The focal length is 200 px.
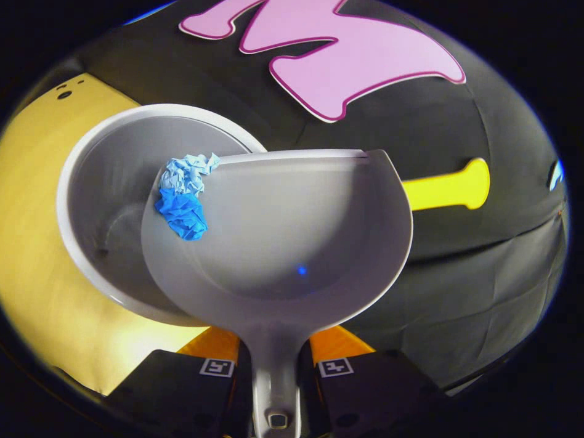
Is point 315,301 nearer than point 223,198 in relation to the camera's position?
Yes

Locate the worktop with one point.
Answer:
(31, 276)

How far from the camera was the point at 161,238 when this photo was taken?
0.128 metres

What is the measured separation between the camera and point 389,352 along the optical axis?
0.063m

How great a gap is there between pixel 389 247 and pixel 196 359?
138mm

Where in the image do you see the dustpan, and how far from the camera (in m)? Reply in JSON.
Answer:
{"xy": [295, 231], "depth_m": 0.154}

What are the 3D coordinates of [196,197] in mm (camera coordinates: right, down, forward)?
(-82, -22, 155)

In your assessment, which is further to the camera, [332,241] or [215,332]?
[332,241]

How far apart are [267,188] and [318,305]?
0.112m

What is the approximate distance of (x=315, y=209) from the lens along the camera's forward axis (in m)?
0.159

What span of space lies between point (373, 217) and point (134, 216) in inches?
9.40

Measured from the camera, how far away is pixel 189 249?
146 millimetres

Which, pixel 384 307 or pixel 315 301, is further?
pixel 384 307

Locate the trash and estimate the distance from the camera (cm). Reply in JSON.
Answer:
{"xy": [184, 199], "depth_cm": 14.5}

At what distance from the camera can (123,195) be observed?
0.150 meters

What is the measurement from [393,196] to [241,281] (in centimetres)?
14.1

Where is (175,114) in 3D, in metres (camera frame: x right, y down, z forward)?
(-0.106, -0.115, 0.137)

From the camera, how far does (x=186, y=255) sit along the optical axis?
14.1 cm

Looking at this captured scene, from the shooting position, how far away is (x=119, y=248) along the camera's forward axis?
13.9 cm

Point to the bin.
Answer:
(86,201)

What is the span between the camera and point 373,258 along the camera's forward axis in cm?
13.5
